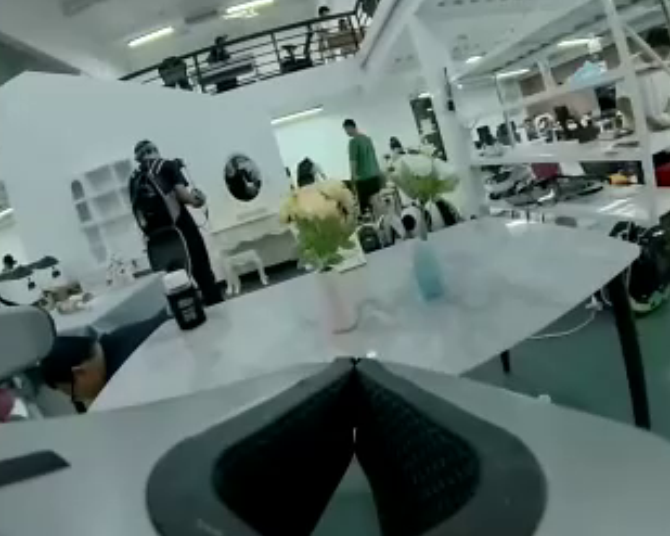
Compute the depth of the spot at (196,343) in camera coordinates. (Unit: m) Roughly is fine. 0.8 meters
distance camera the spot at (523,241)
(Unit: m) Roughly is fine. 0.8 meters
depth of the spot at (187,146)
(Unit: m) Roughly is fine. 3.6 meters
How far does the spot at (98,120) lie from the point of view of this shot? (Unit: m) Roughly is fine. 3.3 meters
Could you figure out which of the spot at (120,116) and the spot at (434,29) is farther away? the spot at (120,116)
